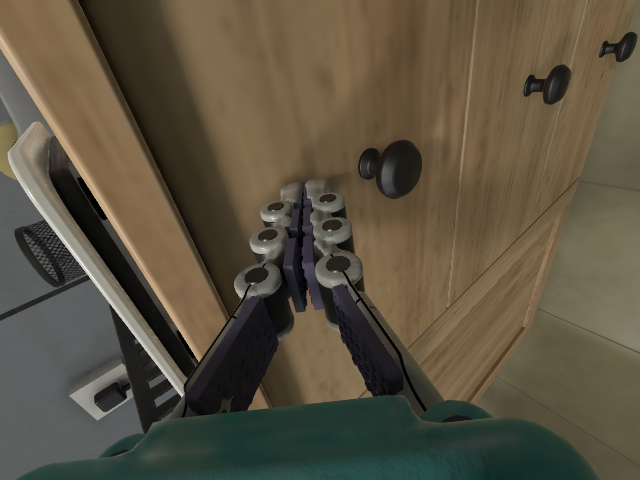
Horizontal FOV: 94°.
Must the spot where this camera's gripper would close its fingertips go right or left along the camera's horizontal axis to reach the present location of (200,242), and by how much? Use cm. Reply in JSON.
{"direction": "left", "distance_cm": 4.9}

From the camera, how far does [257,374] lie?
0.09m

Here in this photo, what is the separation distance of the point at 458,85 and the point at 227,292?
0.22 m

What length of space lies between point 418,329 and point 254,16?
318mm

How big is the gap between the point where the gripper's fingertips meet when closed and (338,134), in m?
0.05

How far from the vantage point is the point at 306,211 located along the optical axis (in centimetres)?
12.8

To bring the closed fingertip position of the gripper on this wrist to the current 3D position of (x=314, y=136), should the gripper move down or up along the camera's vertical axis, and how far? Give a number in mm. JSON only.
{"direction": "up", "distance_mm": 42}

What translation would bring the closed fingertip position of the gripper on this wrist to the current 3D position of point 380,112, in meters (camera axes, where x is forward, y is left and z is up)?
(0.034, -0.044, 0.066)

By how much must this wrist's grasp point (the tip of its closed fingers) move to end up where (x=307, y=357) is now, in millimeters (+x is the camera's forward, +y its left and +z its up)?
(71, 3, -100)

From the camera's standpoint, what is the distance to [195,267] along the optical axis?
0.13 m

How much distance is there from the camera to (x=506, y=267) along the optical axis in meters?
0.47

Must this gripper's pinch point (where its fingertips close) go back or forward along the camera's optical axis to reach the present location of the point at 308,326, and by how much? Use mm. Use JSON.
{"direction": "forward", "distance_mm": 60}

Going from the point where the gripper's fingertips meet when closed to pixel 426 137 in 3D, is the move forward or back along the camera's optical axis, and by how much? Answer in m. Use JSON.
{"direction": "forward", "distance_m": 0.073}

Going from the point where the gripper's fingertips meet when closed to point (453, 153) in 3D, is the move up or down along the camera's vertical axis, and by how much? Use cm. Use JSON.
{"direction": "up", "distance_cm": 6.1}

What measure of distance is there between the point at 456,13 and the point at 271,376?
0.27m

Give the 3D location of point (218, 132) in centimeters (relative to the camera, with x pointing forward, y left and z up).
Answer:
(12.7, 4.3, 4.6)

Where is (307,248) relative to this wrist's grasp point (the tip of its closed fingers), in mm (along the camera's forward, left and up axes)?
(-45, -2, -16)

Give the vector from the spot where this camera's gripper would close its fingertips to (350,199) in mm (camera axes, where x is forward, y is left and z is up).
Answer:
(43, -26, 14)

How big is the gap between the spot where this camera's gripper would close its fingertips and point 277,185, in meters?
0.02

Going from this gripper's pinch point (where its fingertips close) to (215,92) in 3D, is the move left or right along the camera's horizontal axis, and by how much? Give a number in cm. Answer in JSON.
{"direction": "left", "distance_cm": 3.6}
